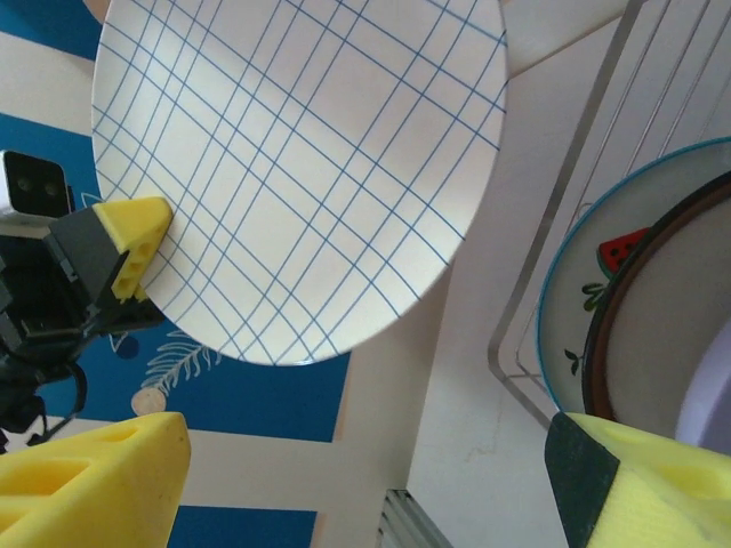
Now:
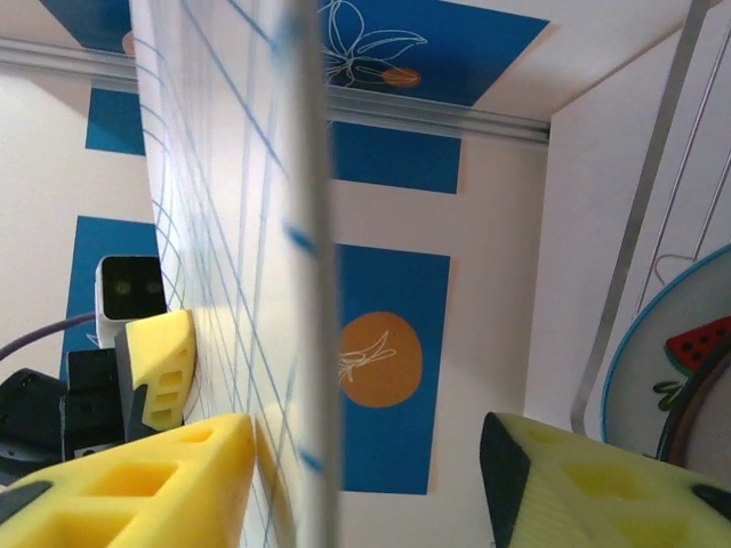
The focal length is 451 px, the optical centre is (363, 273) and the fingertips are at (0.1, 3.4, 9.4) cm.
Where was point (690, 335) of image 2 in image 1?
[618, 241]
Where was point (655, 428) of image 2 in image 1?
[582, 327]
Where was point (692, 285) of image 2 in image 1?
[623, 196]
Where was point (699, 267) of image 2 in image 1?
[632, 178]
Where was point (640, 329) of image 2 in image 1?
[572, 243]
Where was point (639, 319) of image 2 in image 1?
[572, 231]
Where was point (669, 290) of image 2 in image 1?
[603, 200]
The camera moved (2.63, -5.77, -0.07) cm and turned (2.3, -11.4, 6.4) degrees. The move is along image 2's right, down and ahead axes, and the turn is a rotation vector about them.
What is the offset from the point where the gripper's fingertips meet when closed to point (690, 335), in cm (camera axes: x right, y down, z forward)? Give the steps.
Match in image 1: (618, 241)
Lens distortion: small
Corrected for the turn = (618, 241) rotated by (-2.3, 11.4, -6.4) degrees = (747, 218)
Shift in y = 218 - 335 = -117 px
Pixels from centre = 218 - 273 = -55 px
Depth = (focal length * move down - pixels from centre * move ahead) / shift = (451 * (-5.77) - (-55) * (-0.07)) / (-117) = (-2602.27 - 3.85) / (-117) = -2606.12 / (-117) = 22.3 cm
Right of the camera ≈ 16.4 cm
Down from the camera ≈ 3.1 cm
Offset = (right, down, depth) - fingertips = (16.4, 3.1, 22.3) - (0.1, 3.4, 9.4) = (16.3, -0.3, 12.9) cm
Between the fingers? no
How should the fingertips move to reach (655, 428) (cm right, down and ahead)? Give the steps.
Match in image 1: (582, 327)
Lens distortion: small
Corrected for the turn = (582, 327) rotated by (-2.3, 11.4, -6.4) degrees = (715, 320)
Shift in y = 320 - 428 = -108 px
Pixels from centre = 320 - 273 = 47 px
Depth = (focal length * move down - pixels from centre * move ahead) / shift = (451 * (-5.77) - 47 * (-0.07)) / (-108) = (-2602.27 - (-3.29)) / (-108) = -2598.98 / (-108) = 24.1 cm
Right of the camera ≈ 15.8 cm
Down from the camera ≈ 8.4 cm
Offset = (right, down, depth) - fingertips = (15.8, 8.4, 24.1) - (0.1, 3.4, 9.4) = (15.7, 5.0, 14.7) cm
Between the fingers? no
